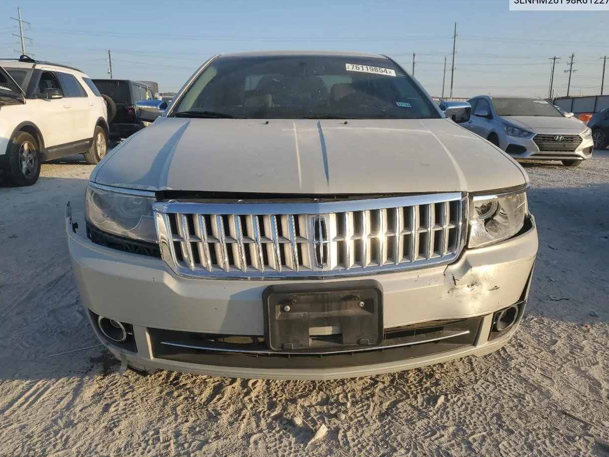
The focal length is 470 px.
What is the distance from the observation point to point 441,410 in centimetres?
202

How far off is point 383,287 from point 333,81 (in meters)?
1.84

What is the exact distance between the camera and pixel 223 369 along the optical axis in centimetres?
183

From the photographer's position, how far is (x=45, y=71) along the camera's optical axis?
7523mm

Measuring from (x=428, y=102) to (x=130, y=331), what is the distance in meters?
2.31

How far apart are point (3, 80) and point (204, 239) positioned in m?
6.43

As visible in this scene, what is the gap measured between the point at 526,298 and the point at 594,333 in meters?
0.96

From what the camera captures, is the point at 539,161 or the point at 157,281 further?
the point at 539,161

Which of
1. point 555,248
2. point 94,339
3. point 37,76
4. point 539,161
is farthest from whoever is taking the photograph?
point 539,161

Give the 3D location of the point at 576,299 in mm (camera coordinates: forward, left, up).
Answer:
(3098, -1807, -473)

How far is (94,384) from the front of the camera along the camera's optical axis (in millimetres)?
2192

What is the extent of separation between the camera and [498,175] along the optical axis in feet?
6.43

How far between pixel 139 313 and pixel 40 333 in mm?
1223

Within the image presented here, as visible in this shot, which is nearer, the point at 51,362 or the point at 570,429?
the point at 570,429

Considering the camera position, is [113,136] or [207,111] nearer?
[207,111]

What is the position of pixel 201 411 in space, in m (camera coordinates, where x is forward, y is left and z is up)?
(2.02, 0.44, -0.79)

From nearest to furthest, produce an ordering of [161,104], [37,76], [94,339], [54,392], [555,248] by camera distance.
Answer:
[54,392] < [94,339] < [161,104] < [555,248] < [37,76]

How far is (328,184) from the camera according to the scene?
5.75 ft

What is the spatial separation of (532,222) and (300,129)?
1191 millimetres

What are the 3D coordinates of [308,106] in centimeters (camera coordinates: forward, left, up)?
(287, -3, 75)

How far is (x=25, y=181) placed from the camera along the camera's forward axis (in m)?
6.69

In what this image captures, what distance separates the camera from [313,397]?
2.12 metres

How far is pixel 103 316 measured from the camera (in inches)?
74.0
